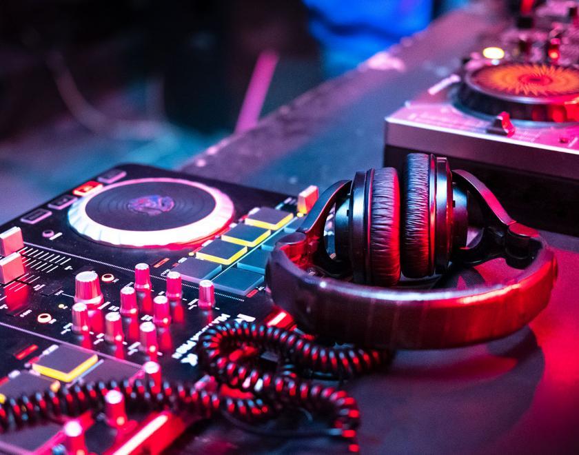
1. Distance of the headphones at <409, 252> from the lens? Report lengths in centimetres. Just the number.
68.9
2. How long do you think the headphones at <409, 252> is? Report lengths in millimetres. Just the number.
174
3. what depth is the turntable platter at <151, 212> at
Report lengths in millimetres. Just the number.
829
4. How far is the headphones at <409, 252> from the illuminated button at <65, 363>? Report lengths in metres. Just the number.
0.218
